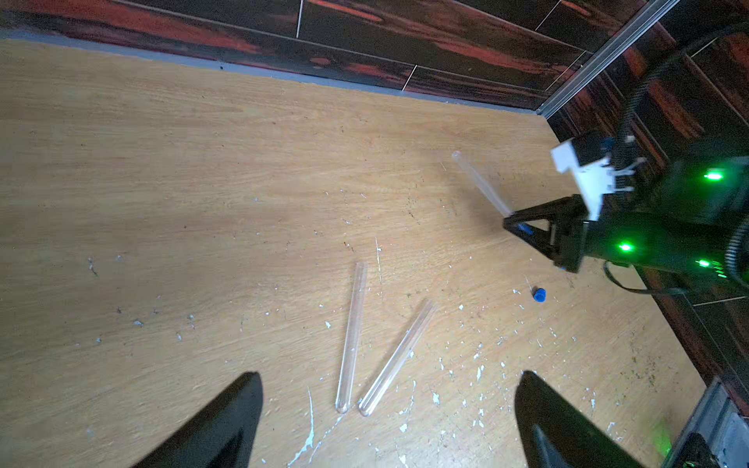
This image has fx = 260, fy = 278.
To grab the blue stopper near (539, 293), do I steer left or right?
Answer: right
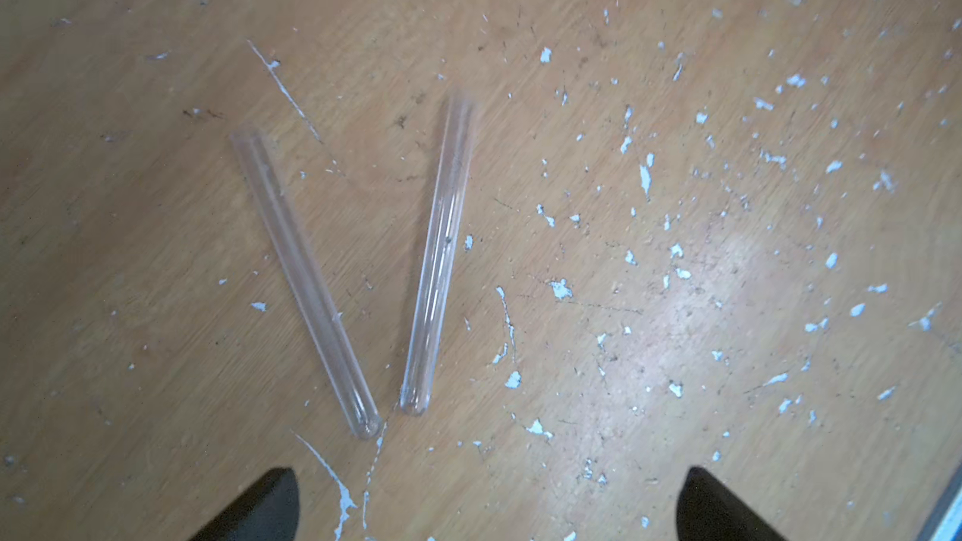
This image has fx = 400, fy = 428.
To grab the test tube near (301, 269), do I steer left or right?
Answer: left
